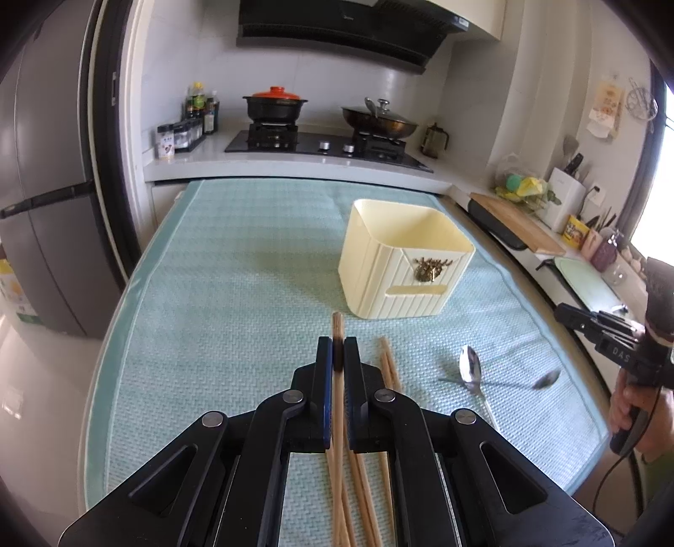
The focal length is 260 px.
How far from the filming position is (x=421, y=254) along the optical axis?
29.4cm

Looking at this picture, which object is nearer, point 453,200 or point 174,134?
point 174,134

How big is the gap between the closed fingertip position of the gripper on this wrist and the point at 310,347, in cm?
19.1

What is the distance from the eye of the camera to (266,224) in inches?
20.22

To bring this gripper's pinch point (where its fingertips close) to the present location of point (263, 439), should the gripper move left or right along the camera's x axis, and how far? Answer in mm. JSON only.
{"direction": "left", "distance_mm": 18}

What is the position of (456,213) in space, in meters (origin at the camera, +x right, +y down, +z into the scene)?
(0.396, -0.214, 0.769)

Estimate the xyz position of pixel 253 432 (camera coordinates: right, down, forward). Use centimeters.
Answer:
(-2.1, 4.0, 5.7)

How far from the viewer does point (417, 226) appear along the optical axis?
41.1 centimetres

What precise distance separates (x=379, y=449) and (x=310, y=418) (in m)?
0.02

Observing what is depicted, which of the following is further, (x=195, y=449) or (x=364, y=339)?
(x=364, y=339)

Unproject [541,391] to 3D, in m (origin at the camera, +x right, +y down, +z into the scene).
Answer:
(0.335, 0.183, 0.291)

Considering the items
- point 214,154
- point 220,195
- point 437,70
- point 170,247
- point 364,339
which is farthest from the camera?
point 437,70

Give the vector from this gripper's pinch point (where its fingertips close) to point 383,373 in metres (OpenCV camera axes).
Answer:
(0.060, 0.080, 0.167)

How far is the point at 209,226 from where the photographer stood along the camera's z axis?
1.567 ft

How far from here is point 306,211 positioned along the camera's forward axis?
583 mm

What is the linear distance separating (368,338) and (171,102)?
1.01m

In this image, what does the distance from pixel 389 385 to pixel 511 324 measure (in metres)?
0.30

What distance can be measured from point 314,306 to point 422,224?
22.1 cm

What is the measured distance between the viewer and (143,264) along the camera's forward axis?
14.18 inches

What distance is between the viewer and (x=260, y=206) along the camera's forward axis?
0.57 meters

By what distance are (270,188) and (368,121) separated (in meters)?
0.48

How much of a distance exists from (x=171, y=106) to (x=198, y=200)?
528 mm

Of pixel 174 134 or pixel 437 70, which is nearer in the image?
pixel 174 134

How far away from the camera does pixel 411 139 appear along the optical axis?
1238 mm

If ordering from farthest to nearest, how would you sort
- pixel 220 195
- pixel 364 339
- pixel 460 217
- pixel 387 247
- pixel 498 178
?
pixel 498 178
pixel 460 217
pixel 220 195
pixel 364 339
pixel 387 247

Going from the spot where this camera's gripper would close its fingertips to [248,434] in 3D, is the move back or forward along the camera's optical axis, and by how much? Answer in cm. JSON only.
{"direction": "back", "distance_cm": 7.4}

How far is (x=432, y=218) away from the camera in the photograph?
40.0cm
